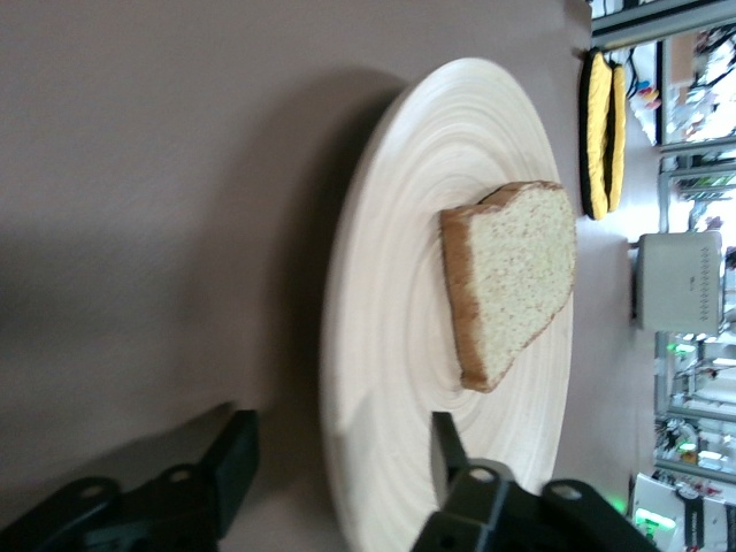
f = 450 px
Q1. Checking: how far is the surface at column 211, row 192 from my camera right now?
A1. Around 157 millimeters.

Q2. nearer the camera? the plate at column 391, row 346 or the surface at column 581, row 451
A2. The plate at column 391, row 346.

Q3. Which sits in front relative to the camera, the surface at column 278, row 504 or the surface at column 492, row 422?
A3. The surface at column 278, row 504.

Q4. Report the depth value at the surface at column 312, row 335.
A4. Around 200 millimeters.

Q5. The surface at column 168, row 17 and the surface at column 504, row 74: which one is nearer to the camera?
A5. The surface at column 168, row 17.

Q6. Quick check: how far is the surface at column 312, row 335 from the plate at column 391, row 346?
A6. Around 40 millimeters.

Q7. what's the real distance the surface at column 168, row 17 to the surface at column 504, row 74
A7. Around 183 millimeters.

